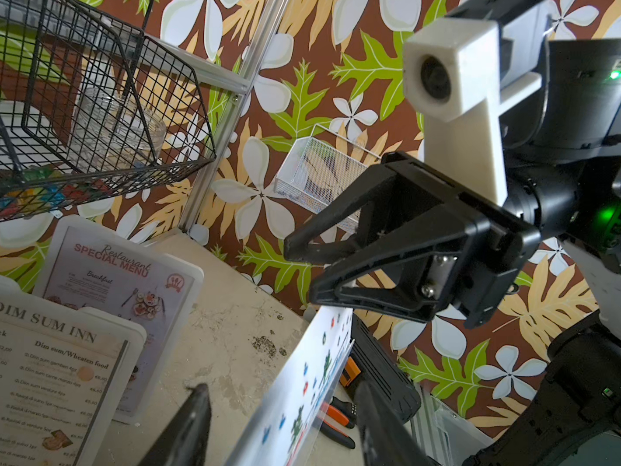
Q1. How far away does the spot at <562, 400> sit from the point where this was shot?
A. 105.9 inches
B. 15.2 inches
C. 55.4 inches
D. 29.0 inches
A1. B. 15.2 inches

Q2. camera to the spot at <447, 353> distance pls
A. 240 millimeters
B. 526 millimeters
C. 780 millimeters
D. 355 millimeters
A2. C. 780 millimeters

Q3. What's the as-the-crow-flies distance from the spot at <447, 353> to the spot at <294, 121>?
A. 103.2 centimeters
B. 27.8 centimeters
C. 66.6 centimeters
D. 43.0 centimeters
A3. C. 66.6 centimeters

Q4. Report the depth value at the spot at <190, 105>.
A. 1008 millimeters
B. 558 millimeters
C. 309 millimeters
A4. B. 558 millimeters

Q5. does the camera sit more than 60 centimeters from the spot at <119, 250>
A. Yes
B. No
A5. B. No

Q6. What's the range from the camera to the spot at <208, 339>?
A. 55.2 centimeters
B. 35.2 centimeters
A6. A. 55.2 centimeters

